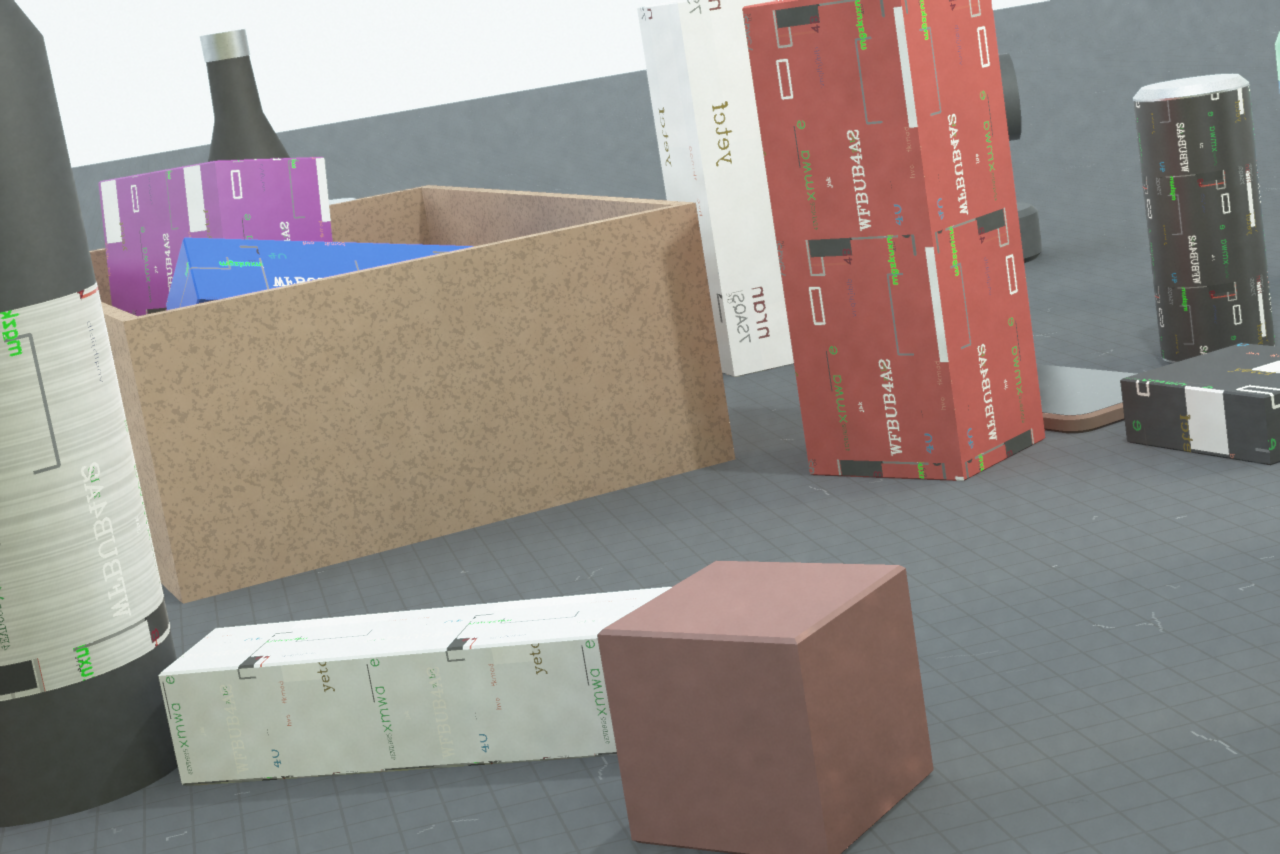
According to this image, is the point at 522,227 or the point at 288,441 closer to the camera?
the point at 288,441

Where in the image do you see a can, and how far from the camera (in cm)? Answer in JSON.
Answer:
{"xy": [1203, 215], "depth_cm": 97.8}

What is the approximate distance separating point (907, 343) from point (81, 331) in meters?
0.359

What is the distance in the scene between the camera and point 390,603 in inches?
32.52

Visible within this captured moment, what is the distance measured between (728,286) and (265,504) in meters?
0.359

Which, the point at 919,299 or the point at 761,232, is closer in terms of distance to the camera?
the point at 919,299

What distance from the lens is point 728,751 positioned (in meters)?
0.531

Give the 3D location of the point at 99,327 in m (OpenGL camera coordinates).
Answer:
(-0.168, 0.031, -0.658)

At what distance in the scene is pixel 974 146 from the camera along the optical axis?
87.0 cm

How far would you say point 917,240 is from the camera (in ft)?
2.797

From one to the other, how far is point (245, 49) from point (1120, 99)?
1.376m

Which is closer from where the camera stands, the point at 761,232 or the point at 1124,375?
the point at 1124,375

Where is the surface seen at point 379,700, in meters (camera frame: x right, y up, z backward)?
(-0.078, -0.082, -0.634)

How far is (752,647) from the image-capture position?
1.702 feet

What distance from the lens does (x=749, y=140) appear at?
3.774 feet

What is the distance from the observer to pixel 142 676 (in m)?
0.662

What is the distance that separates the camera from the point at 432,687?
24.79 inches

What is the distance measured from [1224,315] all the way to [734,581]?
49.6 centimetres
